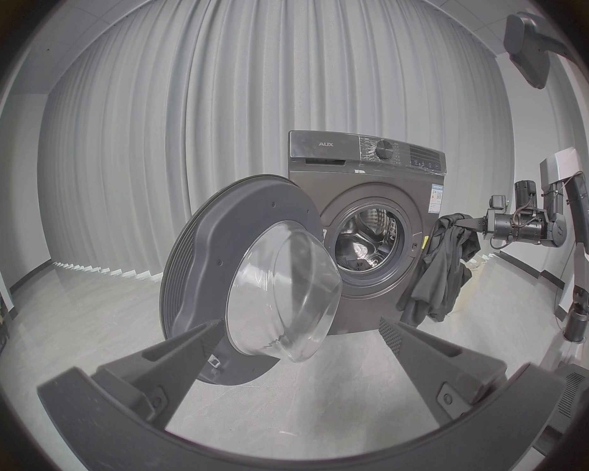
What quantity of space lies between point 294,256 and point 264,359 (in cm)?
25.5

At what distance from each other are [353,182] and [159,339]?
3.799ft

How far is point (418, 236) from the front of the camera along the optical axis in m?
0.57

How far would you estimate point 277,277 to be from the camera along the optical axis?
25.3 centimetres

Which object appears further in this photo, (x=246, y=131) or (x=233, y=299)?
(x=246, y=131)

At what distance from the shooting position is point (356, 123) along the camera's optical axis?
933 millimetres

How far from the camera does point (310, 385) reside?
0.49 m

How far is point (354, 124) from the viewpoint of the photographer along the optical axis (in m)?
0.92

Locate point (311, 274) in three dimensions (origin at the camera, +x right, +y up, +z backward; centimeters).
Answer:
(3.4, -7.7, -32.2)

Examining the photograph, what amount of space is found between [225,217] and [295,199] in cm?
17.0

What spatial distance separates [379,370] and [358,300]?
1.079ft

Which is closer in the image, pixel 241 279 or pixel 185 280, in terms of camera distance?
pixel 185 280

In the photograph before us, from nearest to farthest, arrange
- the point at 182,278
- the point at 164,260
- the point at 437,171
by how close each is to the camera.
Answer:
the point at 182,278, the point at 437,171, the point at 164,260

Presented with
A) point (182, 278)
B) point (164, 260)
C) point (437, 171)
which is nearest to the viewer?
point (182, 278)

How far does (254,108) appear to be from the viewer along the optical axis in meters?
0.85

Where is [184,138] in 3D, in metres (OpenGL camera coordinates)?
(-0.710, 0.627, -0.852)

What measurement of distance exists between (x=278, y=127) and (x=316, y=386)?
131.8 centimetres

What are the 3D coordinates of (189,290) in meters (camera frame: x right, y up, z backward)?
(-0.133, -0.069, -0.181)

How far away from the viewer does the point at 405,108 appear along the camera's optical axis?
0.85 m

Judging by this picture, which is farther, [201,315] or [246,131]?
[246,131]

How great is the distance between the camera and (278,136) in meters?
0.92

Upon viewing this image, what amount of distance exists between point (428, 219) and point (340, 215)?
14.78 inches

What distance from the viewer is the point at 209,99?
0.78 meters
